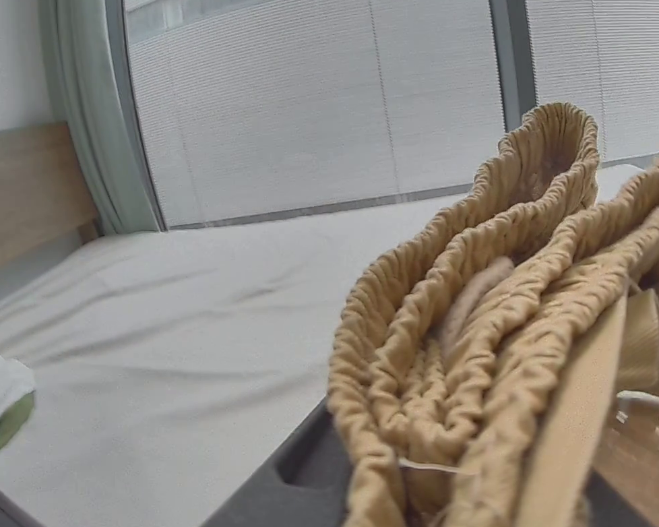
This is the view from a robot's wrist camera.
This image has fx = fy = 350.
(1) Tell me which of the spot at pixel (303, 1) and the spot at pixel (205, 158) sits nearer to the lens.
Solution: spot at pixel (303, 1)
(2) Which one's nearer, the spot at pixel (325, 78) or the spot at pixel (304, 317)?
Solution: spot at pixel (304, 317)
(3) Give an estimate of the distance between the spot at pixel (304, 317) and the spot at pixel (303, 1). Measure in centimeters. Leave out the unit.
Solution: 98.8
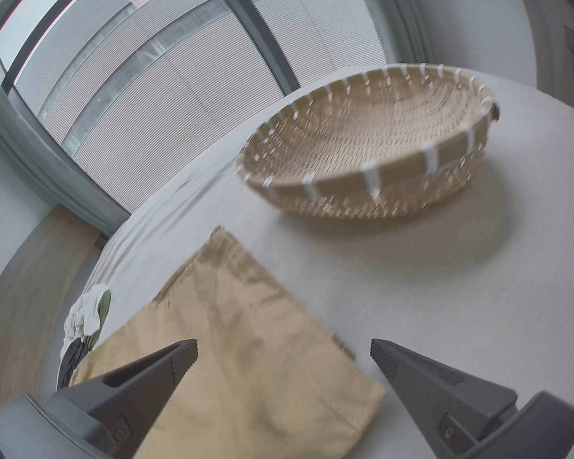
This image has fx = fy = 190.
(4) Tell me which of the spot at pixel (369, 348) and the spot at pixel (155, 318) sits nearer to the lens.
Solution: spot at pixel (369, 348)
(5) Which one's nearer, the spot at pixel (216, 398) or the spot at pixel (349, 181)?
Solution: spot at pixel (349, 181)
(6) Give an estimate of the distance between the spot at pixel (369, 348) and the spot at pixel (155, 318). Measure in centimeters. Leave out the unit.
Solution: 27.9
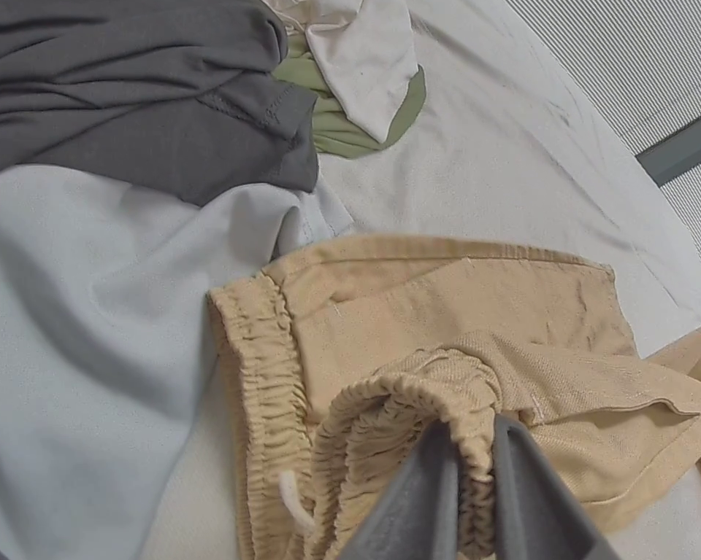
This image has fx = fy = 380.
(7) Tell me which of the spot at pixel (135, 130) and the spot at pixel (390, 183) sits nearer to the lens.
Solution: spot at pixel (135, 130)
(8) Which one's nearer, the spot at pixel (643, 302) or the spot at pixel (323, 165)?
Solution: spot at pixel (323, 165)
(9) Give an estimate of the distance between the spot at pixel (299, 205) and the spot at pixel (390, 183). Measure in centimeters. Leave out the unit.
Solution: 11.6
